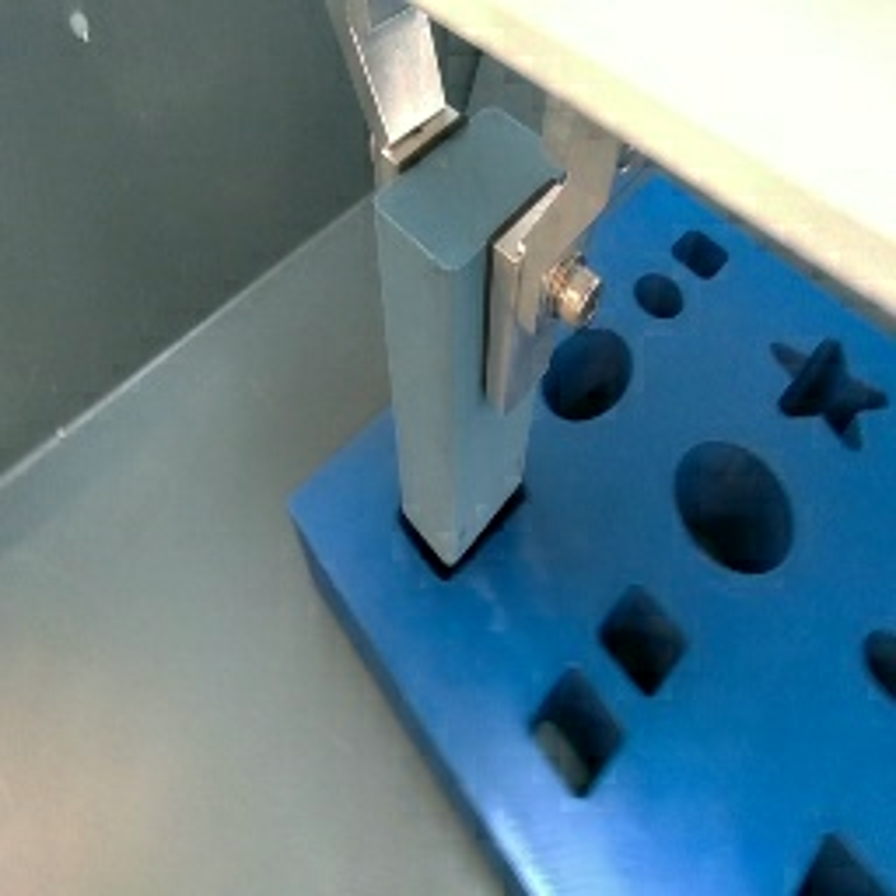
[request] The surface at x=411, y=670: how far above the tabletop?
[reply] 4.8cm
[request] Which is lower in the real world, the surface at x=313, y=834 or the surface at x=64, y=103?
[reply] the surface at x=313, y=834
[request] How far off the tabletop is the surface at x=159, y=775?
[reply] 0.0cm
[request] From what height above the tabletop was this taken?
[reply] 22.2cm
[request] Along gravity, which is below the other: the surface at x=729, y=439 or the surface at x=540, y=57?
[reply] the surface at x=729, y=439
